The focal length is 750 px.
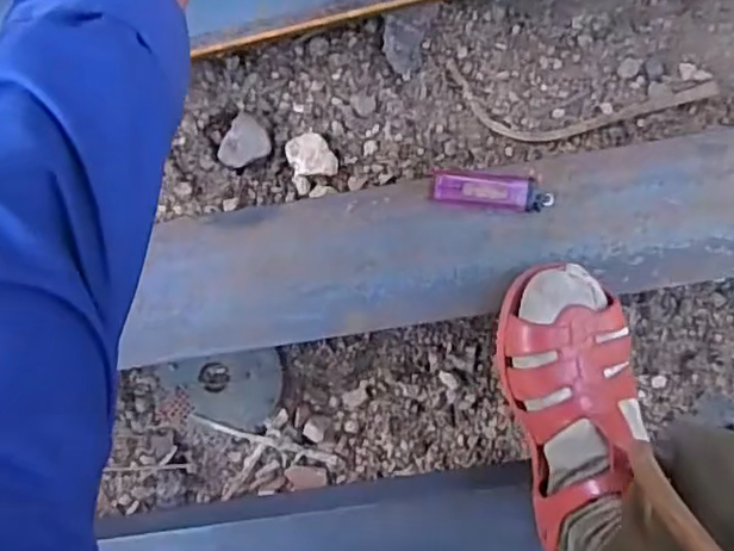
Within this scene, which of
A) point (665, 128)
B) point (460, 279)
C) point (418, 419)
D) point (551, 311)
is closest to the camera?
point (551, 311)

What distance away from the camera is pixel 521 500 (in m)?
0.571

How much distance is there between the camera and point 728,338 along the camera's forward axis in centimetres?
60.4

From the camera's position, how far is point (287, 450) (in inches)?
24.99

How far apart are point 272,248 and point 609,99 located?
28.4 centimetres

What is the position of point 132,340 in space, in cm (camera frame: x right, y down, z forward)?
(-17.1, 4.7, 54.1)

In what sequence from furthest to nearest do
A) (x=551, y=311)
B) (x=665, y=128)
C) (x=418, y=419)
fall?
1. (x=418, y=419)
2. (x=665, y=128)
3. (x=551, y=311)

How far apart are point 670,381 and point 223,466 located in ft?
1.253

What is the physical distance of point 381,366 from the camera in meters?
0.631

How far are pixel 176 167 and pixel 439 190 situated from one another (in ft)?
0.764

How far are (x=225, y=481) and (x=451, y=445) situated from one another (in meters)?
0.199

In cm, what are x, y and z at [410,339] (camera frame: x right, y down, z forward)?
(3.6, 5.3, 62.6)

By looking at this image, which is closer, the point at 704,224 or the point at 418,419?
the point at 704,224

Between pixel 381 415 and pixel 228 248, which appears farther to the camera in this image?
pixel 381 415

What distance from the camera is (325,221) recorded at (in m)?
0.518

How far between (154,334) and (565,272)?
28.9 centimetres

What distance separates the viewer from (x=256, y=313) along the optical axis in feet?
1.747

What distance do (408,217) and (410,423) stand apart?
0.205 metres

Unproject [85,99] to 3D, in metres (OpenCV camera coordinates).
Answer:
(-0.115, -0.072, 0.303)

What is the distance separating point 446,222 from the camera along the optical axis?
0.514 metres

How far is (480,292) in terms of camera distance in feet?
1.717

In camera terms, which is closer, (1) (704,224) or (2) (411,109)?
(1) (704,224)

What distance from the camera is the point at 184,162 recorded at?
0.612 metres
